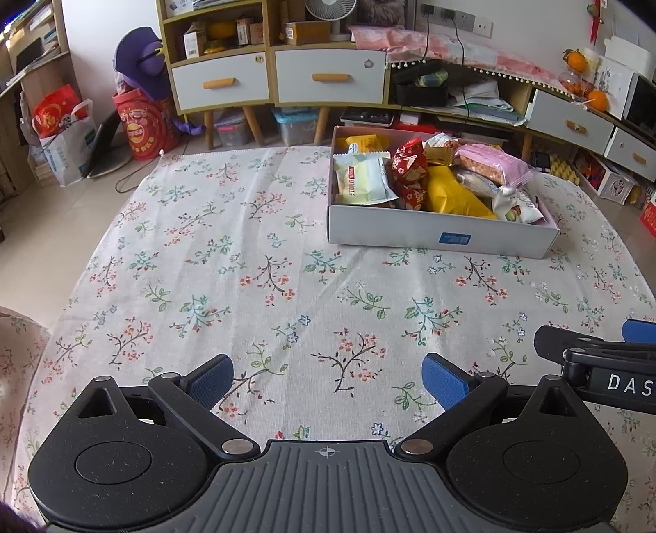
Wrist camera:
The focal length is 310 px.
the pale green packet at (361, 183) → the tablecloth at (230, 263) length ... 15.1cm
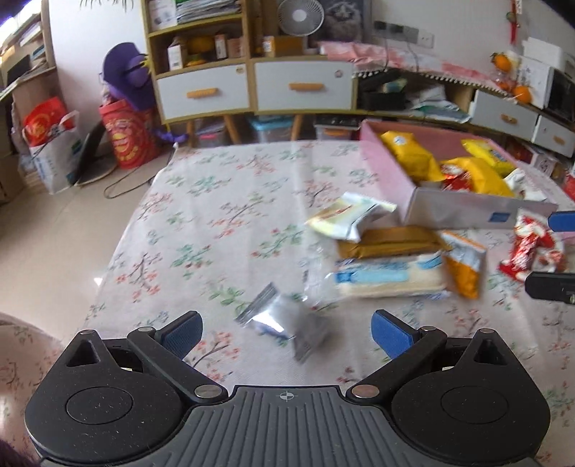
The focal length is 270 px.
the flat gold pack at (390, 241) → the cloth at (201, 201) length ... 21.2cm
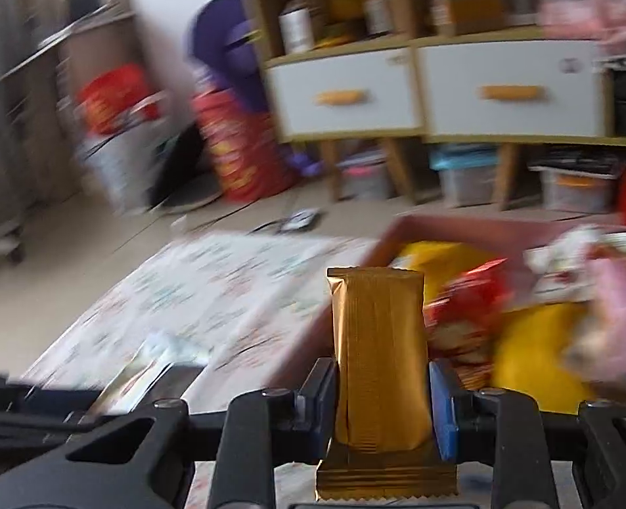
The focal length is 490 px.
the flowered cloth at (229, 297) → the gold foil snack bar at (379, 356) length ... 31.2cm
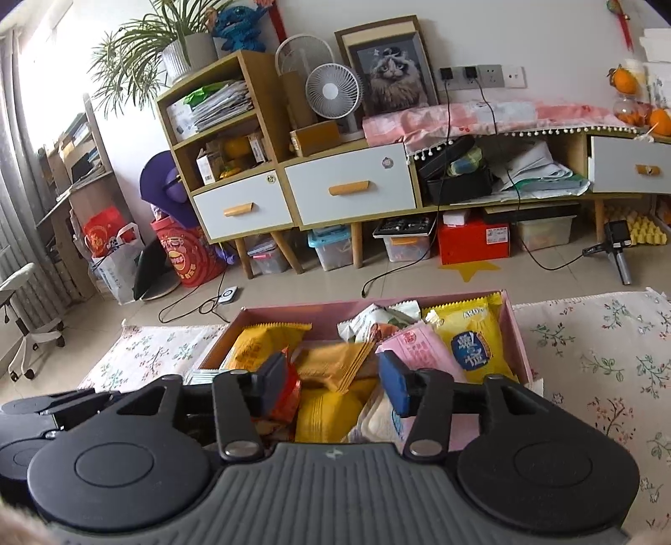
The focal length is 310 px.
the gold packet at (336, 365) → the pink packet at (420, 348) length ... 6.3cm
